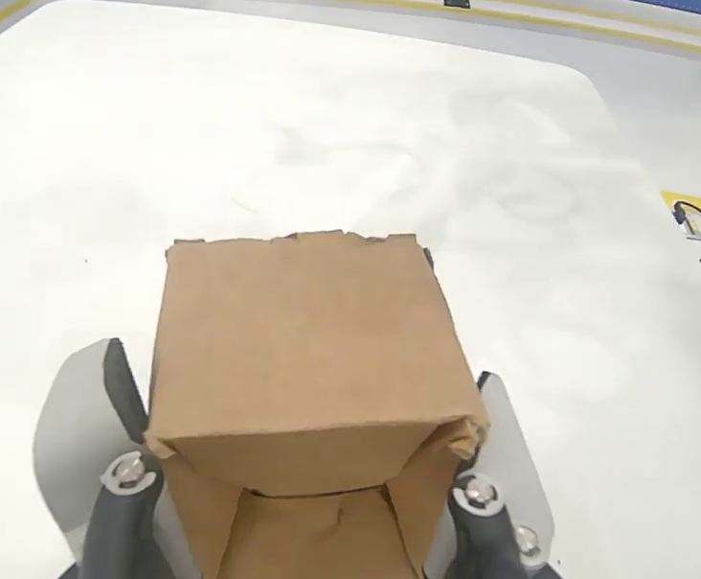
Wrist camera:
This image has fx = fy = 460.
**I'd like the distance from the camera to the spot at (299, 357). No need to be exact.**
11cm from the camera.

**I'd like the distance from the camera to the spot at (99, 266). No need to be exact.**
24cm from the camera.

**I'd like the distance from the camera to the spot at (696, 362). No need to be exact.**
25cm from the camera.

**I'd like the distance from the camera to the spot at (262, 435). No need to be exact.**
9cm from the camera.

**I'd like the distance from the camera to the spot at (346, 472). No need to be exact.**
10cm from the camera.

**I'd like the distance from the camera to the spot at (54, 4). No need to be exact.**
52cm from the camera.

